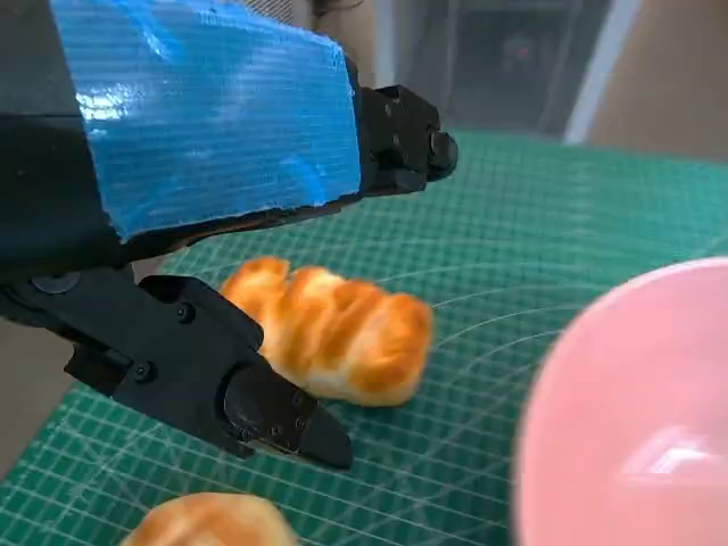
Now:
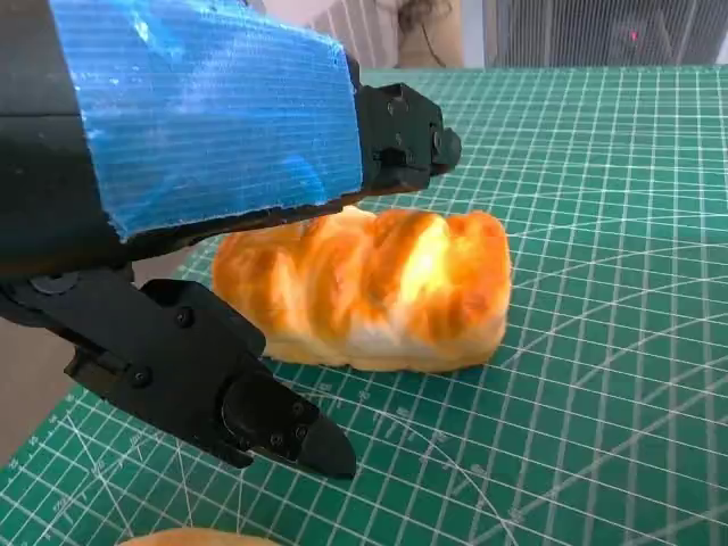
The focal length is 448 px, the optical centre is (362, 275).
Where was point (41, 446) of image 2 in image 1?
[44, 448]
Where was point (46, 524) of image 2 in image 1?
[64, 506]
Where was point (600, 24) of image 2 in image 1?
[495, 47]
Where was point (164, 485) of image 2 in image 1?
[161, 469]
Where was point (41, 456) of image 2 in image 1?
[46, 455]
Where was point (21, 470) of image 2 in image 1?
[30, 467]
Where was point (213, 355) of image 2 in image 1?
on the gripper
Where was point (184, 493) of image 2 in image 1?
[178, 475]
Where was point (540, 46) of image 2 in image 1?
[446, 58]
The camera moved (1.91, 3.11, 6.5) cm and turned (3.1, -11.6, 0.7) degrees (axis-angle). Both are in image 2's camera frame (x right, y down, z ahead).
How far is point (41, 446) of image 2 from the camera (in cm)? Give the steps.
Match in image 1: (44, 448)
Lens distortion: small
Corrected for the turn = (44, 448) rotated by (-3.1, 11.6, -0.7) degrees = (162, 459)
Shift in x = 162 − 41 = 121 px
Pixels from centre = 162 − 362 = -200 px
Depth = (focal length × move right − pixels from centre × move ahead) / shift = (448 × 1.91 − (-200) × 6.5) / 121 = (855.68 − (-1300)) / 121 = 2155.68 / 121 = 17.8 cm
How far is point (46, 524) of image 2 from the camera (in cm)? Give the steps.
Match in image 1: (64, 506)
Lens distortion: small
Corrected for the turn = (64, 506) rotated by (-3.1, 11.6, -0.7) degrees = (177, 514)
Shift in x = 177 − 46 = 131 px
Pixels from centre = 177 − 362 = -185 px
Depth = (focal length × move right − pixels from centre × move ahead) / shift = (448 × 1.91 − (-185) × 6.5) / 131 = (855.68 − (-1202.5)) / 131 = 2058.18 / 131 = 15.7 cm
